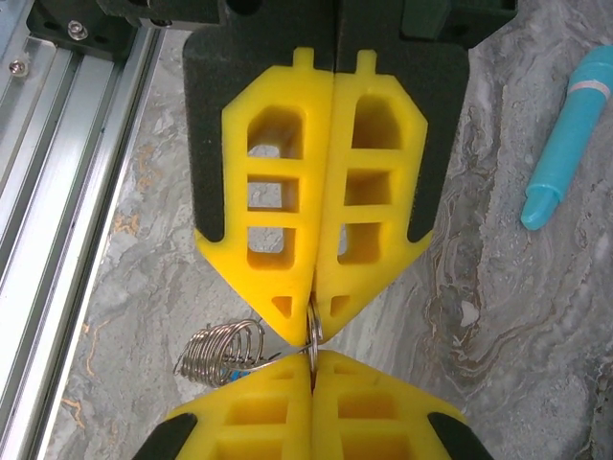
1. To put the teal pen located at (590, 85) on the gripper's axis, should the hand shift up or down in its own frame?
Go up.
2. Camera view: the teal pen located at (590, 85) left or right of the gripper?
Right, judging by the image.
